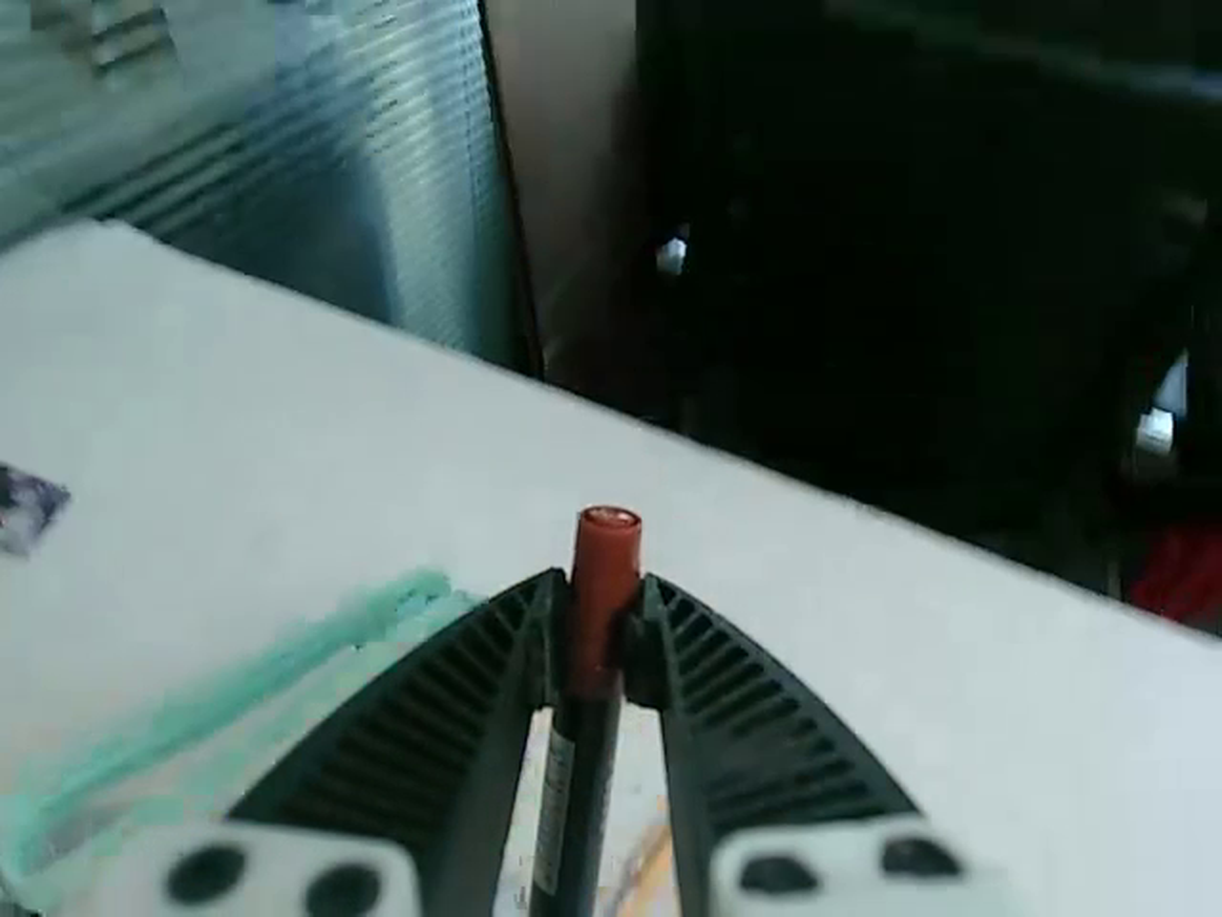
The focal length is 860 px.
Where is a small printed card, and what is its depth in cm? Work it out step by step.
Location: (31, 501)
Edge pixels: (7, 550), (36, 478)
Size in pixels = √((36 - 7)² + (550 - 478)²) = 78 px
True size ≈ 4.7 cm
Depth = focal length · true size / size in pixels = 860 · 4.7 / 78 = 51.8 cm
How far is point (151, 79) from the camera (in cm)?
76.6
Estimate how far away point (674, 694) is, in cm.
10.5
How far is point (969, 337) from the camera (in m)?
0.791
